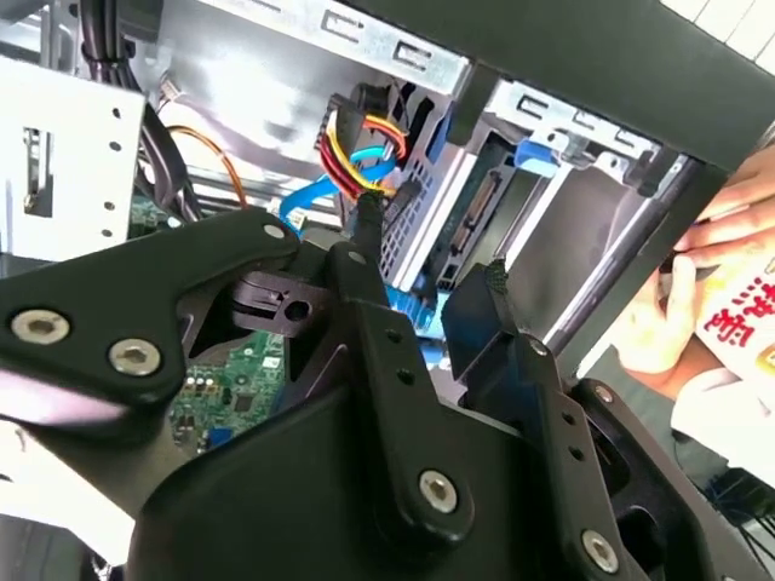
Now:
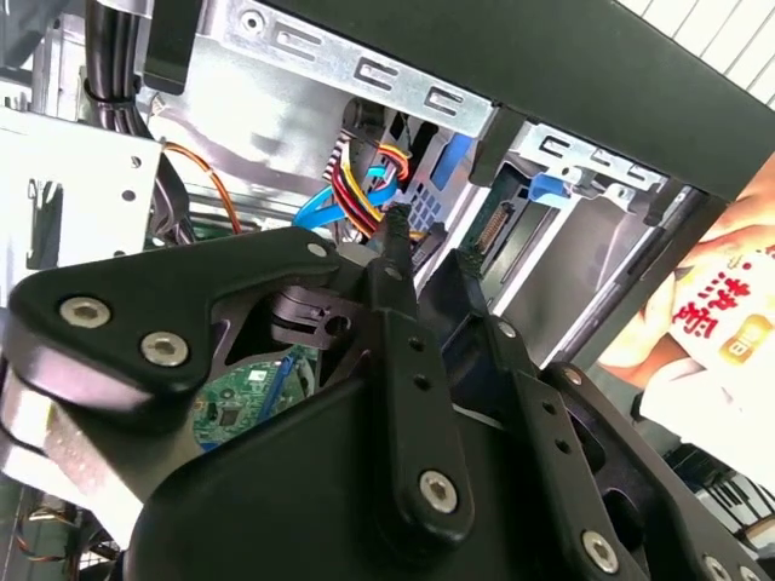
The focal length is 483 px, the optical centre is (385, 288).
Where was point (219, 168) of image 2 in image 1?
[233, 154]
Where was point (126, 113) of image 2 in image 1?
[120, 73]
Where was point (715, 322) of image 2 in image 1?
[751, 330]
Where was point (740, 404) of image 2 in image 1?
out of view
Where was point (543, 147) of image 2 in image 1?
[520, 107]
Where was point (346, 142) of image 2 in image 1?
[334, 110]
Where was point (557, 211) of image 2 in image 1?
[548, 181]
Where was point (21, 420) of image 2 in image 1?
out of view
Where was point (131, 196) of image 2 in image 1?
[117, 147]
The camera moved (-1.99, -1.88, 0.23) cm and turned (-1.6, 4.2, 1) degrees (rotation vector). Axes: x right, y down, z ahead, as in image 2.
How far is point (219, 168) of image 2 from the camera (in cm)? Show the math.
In image 1: (233, 154)
Lens distortion: small
With the camera's turn undone = (233, 154) rotated by (1.6, -4.2, -1) degrees = (189, 139)
Shift in x = 189 - 219 = -30 px
Pixels from centre = 189 - 385 = -196 px
Depth = (focal length × move right - pixels from centre × move ahead) / shift = (483 × (-1.99) - (-196) × 0.23) / (-30) = (-961.17 - (-45.08)) / (-30) = -916.09 / (-30) = 30.5 cm
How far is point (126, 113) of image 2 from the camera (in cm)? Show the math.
In image 1: (120, 73)
Lens distortion: small
With the camera's turn undone = (120, 73) rotated by (1.6, -4.2, -1) degrees = (64, 52)
Shift in x = 64 - 126 = -62 px
Pixels from centre = 64 - 385 = -321 px
Depth = (focal length × move right - pixels from centre × move ahead) / shift = (483 × (-1.99) - (-321) × 0.23) / (-62) = (-961.17 - (-73.83)) / (-62) = -887.34 / (-62) = 14.3 cm
